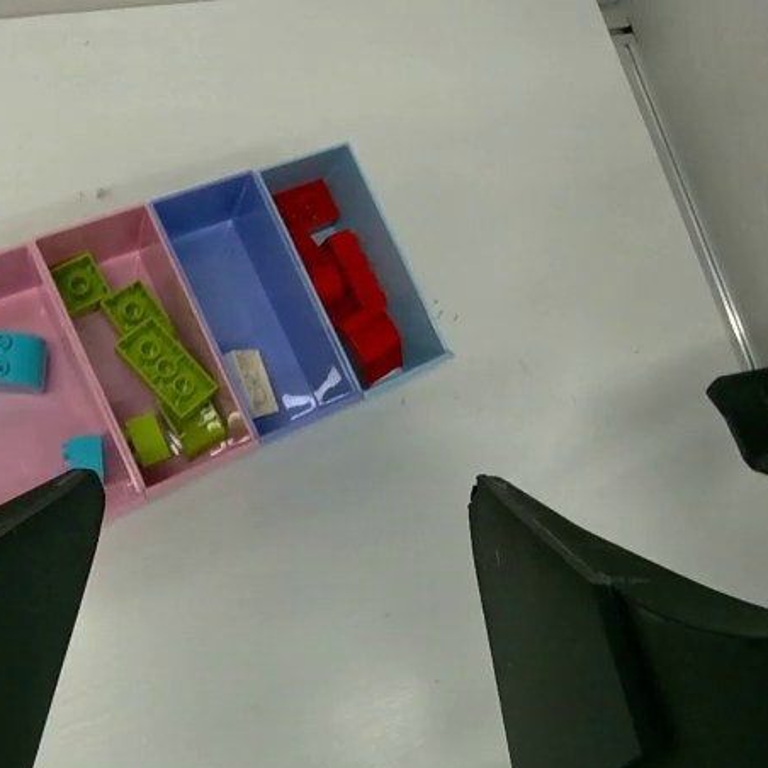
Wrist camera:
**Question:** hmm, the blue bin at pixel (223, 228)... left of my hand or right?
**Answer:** left

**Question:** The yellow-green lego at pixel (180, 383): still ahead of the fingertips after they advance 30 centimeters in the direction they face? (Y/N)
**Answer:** N

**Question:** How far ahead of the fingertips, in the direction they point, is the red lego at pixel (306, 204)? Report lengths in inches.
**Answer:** 13.8 inches

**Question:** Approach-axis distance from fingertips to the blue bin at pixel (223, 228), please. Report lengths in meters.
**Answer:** 0.340 meters

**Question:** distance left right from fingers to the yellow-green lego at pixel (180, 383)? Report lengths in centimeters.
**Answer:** left: 7.6 centimeters

